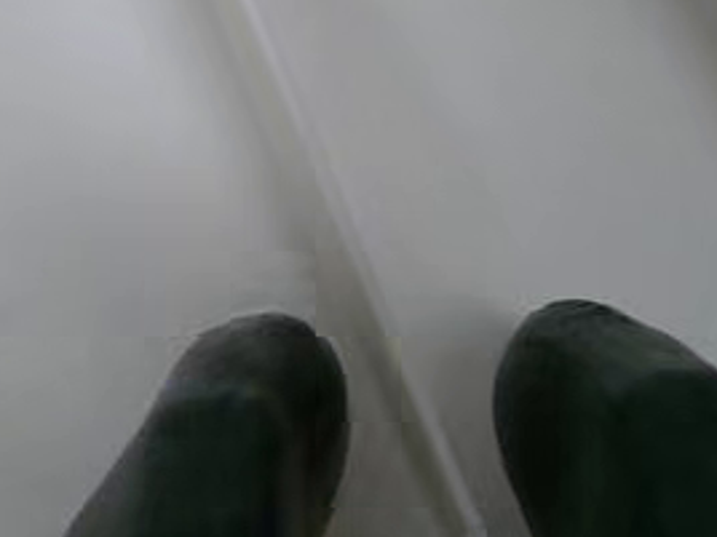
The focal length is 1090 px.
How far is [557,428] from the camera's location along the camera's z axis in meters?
0.08

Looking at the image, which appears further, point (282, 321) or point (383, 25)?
point (383, 25)

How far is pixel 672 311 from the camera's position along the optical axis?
0.11 meters

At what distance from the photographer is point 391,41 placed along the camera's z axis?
0.12m

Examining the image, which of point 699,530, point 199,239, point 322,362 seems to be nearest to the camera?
point 699,530

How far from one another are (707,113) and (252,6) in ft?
0.17

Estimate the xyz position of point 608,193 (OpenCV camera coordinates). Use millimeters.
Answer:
(26, -8, 114)

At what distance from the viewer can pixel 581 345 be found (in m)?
0.09

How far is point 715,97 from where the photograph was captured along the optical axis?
0.373 ft

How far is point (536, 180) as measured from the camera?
116 millimetres

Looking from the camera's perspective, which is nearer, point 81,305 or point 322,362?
point 322,362

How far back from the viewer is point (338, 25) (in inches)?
4.98

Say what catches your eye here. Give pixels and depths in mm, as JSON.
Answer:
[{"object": "thin raised rib", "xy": [295, 108], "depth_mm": 125}]

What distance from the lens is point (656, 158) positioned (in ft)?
0.37

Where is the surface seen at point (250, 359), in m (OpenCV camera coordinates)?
(-0.008, 0.007, 0.083)

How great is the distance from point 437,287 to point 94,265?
0.04 metres

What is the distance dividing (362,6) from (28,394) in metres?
0.06

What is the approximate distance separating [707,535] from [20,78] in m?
0.10
